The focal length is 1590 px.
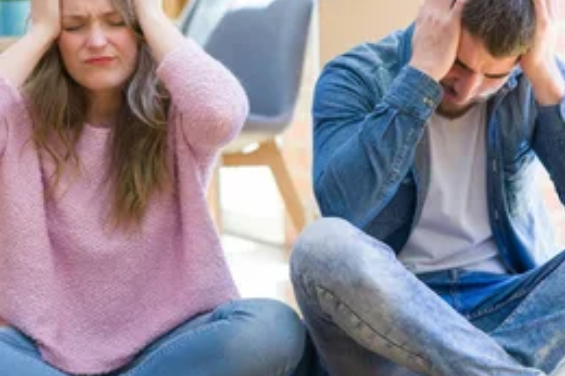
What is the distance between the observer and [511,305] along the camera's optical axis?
2073 millimetres

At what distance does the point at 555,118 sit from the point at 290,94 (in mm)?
2220

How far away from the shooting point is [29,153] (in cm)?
210

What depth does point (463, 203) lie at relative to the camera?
2.08 metres

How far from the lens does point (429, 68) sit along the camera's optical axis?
1898mm

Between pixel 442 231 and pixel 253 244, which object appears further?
pixel 253 244

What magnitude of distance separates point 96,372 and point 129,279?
0.13 m

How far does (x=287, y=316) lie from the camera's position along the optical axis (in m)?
2.07

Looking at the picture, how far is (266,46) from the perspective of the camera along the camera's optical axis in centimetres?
421

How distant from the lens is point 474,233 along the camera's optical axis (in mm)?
2102

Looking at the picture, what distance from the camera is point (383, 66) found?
2081 mm

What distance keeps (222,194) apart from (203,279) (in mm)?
3653

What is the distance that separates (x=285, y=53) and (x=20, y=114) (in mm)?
2115

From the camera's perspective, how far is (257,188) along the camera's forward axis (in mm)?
5448

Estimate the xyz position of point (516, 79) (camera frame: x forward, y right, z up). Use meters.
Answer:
(2.03, 0.30, 0.14)

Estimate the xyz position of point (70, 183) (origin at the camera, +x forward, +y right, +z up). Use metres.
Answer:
(2.11, -0.28, 0.01)

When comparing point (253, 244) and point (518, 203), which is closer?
point (518, 203)

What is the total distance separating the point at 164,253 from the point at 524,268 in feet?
1.57

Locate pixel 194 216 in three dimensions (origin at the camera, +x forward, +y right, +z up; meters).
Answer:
(2.10, -0.12, -0.04)

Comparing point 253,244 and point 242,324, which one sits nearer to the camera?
point 242,324

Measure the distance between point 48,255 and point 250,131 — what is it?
6.68 feet
